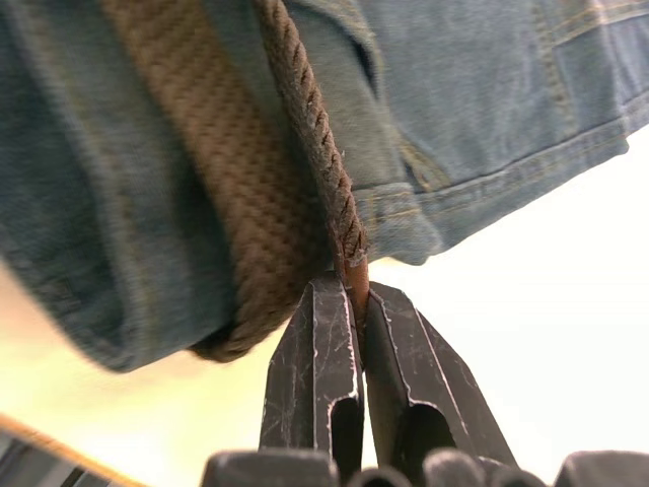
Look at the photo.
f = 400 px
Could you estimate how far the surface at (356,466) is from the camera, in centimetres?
6.1 centimetres

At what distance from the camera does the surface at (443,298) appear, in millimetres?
166 millimetres

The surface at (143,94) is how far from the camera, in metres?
0.100 metres

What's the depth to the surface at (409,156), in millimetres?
158 millimetres

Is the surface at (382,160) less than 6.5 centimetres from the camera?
nope

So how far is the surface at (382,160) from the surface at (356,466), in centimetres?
10.2 centimetres

